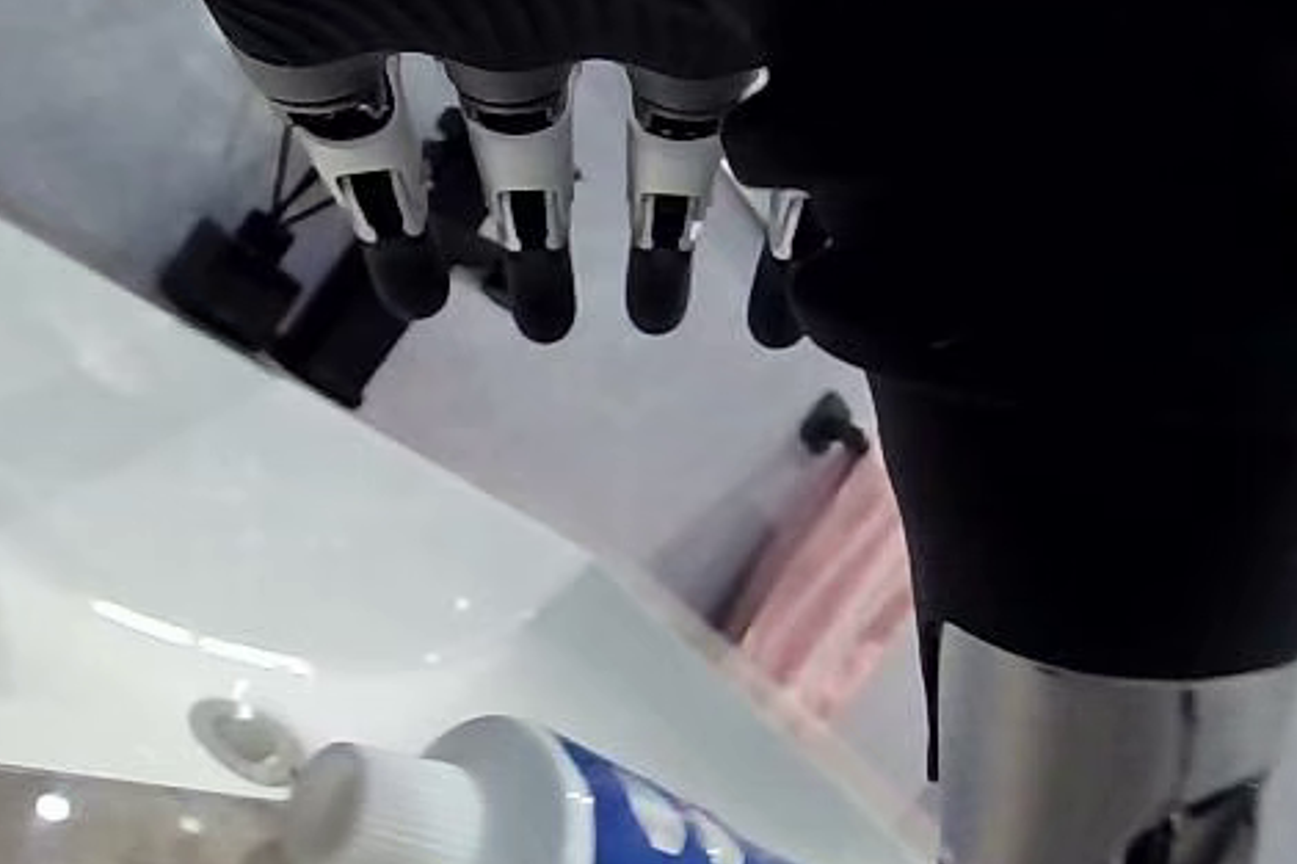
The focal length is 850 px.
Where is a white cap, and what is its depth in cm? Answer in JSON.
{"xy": [382, 823], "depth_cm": 7.9}
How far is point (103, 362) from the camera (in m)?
0.338
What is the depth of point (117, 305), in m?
0.335
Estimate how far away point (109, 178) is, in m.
0.411
